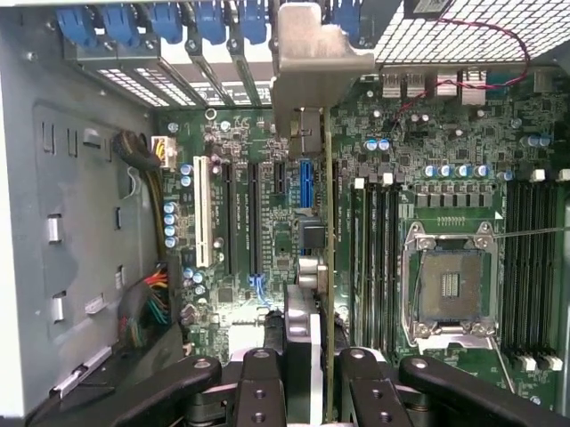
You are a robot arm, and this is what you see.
Pixel (96, 383) — depth? [millimetres] Reply in plain English.

The camera is 176 millimetres from pixel (96, 383).

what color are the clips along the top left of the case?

the clips up there are blue.

Tell me the distance from the viewpoint to the green motherboard located at (267, 221). [millimetres] Reply in plain English.

Roughly 281 millimetres.

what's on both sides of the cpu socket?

rows of black memory slots

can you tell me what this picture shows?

it's a view into an open computer case with its circuitry exposed, and a black gripper reaching in from the bottom holding a card upright.

Estimate how far from the lens pixel (480, 260) is. [millimetres] Reply in plain English.

Maybe 278 millimetres.

Assess if pixel (530, 258) is at a larger distance from the camera than pixel (32, 18).

yep

